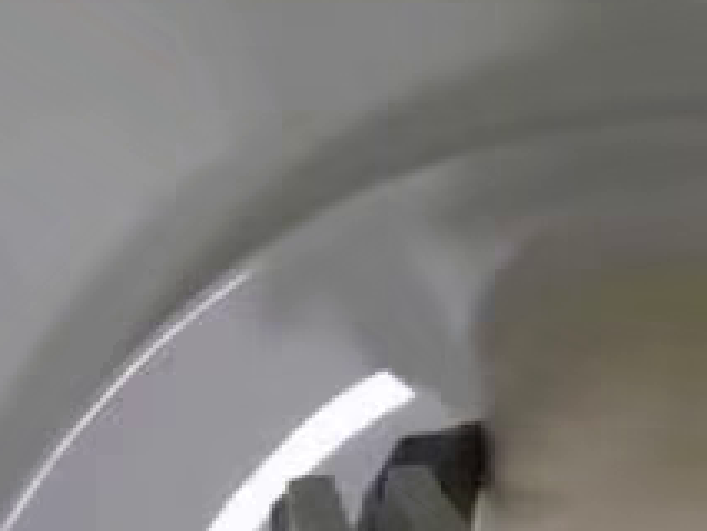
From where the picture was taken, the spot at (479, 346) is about twenty-four centimetres away.
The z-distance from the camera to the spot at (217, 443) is twenty-four centimetres.
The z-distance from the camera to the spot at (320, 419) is twenty-four centimetres.
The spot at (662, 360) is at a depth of twenty-three centimetres.
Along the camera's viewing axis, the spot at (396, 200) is twenty-three centimetres out.
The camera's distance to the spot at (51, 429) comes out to twenty-six centimetres.
